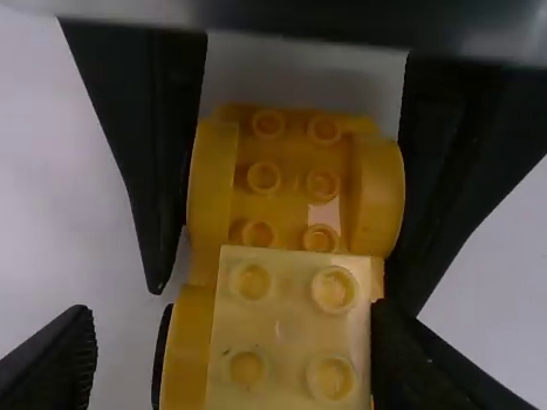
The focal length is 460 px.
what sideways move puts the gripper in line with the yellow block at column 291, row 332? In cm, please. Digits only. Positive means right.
+1.2
